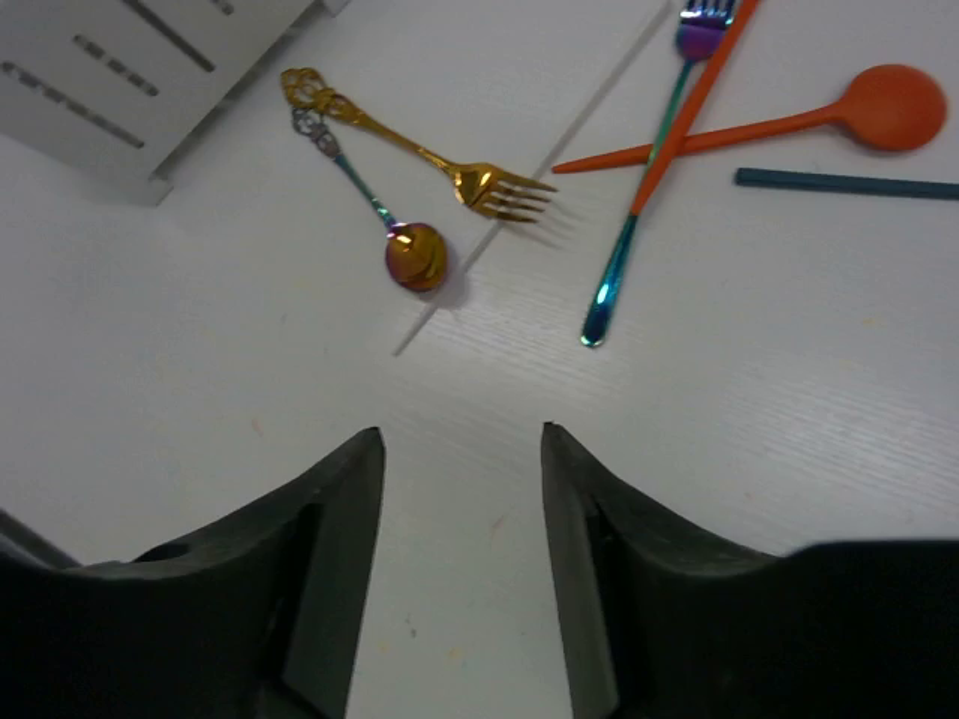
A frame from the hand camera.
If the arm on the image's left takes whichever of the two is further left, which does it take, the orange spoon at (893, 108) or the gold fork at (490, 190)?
the gold fork
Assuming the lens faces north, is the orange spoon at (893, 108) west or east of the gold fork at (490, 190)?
east
